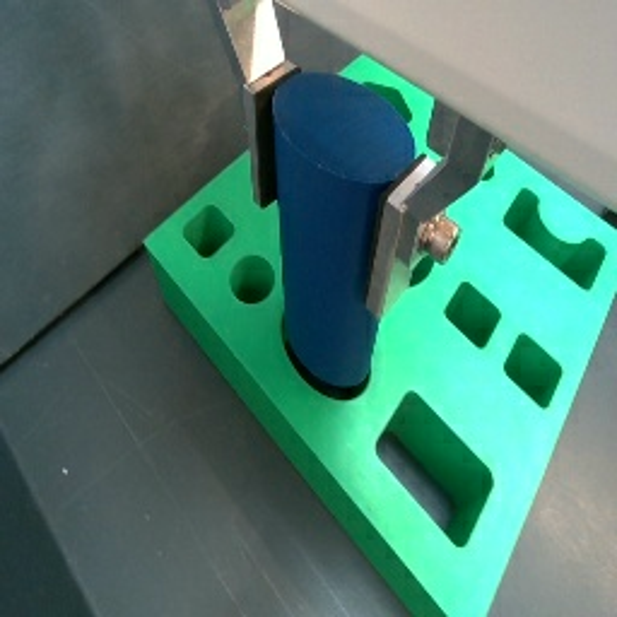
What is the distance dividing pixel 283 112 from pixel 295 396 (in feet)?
0.353

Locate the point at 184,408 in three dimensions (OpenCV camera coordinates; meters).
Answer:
(-0.075, 0.047, 0.241)

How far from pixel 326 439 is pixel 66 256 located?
19.9cm

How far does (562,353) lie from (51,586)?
28.7 centimetres

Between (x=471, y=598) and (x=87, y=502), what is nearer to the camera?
(x=471, y=598)

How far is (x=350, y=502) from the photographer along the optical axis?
18.1 centimetres

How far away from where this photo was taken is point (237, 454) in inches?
9.09

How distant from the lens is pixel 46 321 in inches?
9.88

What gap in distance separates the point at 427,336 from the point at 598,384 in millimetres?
151

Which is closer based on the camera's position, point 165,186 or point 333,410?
point 333,410

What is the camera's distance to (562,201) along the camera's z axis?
0.266 m

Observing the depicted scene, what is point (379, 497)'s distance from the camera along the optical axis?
0.179 meters

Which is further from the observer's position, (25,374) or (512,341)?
(25,374)

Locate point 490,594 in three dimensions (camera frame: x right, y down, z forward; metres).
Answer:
(0.083, 0.093, 0.164)

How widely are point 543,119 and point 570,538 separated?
0.237m

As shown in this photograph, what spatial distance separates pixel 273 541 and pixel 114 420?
0.114 meters

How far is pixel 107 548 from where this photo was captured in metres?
0.206

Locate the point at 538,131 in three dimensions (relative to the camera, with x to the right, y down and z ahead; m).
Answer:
(0.040, -0.023, 0.063)

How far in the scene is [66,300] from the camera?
10.10 inches

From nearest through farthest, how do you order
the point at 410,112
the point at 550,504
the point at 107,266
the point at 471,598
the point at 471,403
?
the point at 471,598, the point at 471,403, the point at 550,504, the point at 107,266, the point at 410,112

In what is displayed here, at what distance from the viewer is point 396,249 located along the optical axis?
0.403 feet

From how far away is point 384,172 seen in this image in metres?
0.120

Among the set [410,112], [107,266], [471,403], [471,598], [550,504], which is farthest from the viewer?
[410,112]
